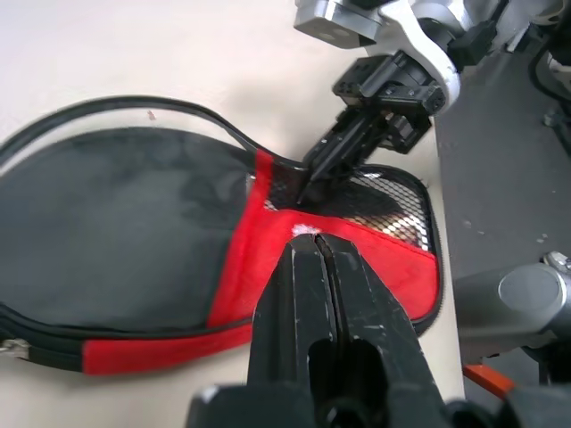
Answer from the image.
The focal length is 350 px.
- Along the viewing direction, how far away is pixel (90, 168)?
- Looking through the camera, pixel (90, 168) is about 8.9 in away.
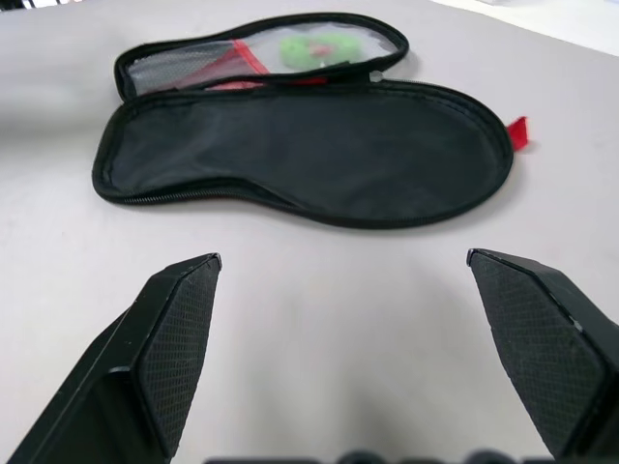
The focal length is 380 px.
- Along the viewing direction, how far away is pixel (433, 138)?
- Looking through the camera, pixel (433, 138) is about 10.2 in away.
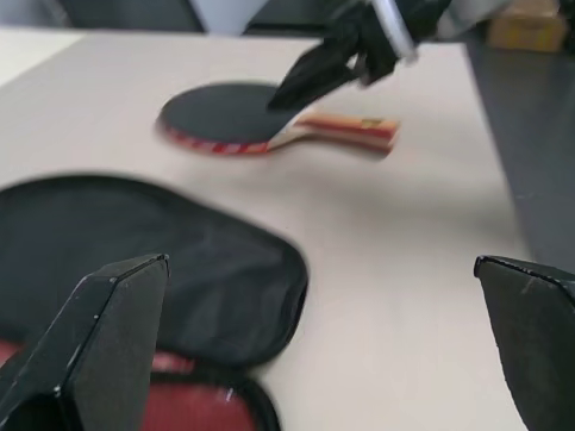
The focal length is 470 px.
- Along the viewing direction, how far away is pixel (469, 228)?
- Looking through the camera, pixel (469, 228) is about 14.4 in away.
